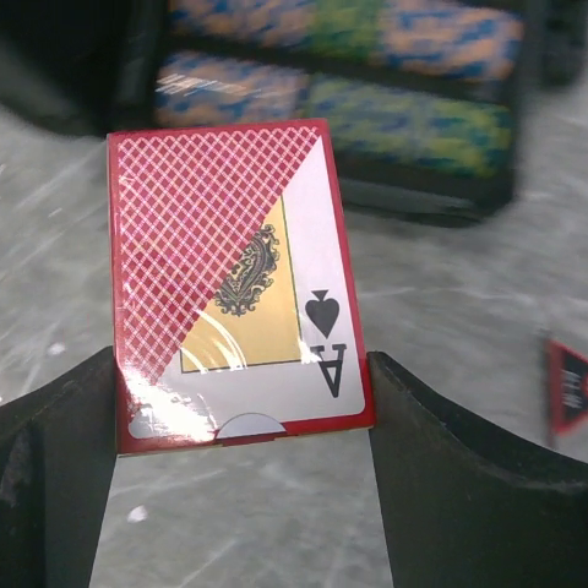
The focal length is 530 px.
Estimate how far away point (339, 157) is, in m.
0.272
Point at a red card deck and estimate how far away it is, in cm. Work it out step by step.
Position in the image: (239, 343)
Opposite edges: (216, 128), (247, 441)
Apparent size = √((247 - 216)² + (441 - 128)²) = 315 px
Real size ≈ 8.9 cm
Distance from the camera = focal length × real size / apparent size = 530 × 8.9 / 315 = 15.0 cm
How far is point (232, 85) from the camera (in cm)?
26.3
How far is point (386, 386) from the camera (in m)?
0.120
